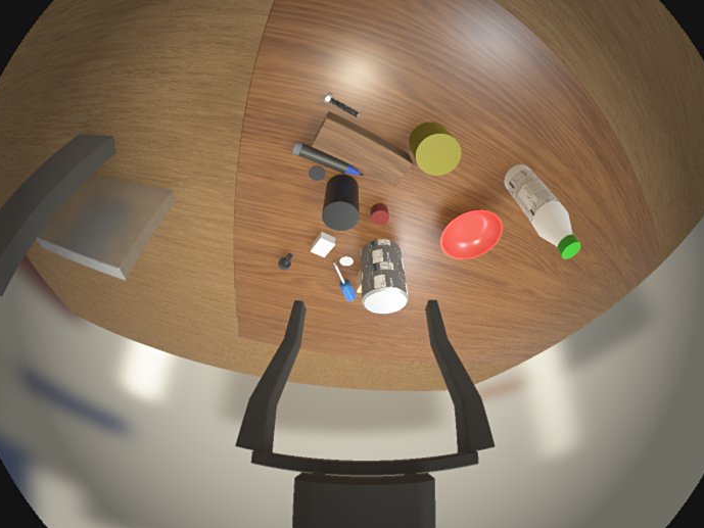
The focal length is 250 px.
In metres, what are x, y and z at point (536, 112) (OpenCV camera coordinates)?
(0.255, -0.212, 0.237)

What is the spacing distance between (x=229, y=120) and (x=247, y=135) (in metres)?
0.85

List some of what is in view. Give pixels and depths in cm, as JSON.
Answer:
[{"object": "marker", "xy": [324, 158], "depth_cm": 30.3}, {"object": "bolt", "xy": [340, 104], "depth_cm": 25.4}, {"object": "can", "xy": [382, 277], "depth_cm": 37.6}, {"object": "cylinder", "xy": [341, 203], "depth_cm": 29.6}, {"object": "cap", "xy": [379, 213], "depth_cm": 36.9}, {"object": "block", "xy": [362, 149], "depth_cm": 27.6}]

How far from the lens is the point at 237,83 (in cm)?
76.4

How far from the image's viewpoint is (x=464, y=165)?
0.32 metres

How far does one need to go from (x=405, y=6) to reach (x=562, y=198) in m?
0.41

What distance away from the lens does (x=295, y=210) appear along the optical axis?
1.272 ft

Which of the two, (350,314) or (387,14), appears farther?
(350,314)

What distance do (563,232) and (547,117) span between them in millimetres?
173

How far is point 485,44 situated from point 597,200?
397mm

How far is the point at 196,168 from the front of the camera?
105.1 centimetres

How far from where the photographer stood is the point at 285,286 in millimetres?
545

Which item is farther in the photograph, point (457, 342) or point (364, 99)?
point (457, 342)

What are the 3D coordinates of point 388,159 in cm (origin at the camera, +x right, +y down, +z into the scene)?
(4.4, -12.7, 28.5)

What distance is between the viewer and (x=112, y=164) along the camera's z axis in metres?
0.93

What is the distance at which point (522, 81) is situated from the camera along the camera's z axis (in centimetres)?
20.9

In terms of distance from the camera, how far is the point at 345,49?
0.682 ft

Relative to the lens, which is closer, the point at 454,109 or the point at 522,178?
the point at 454,109
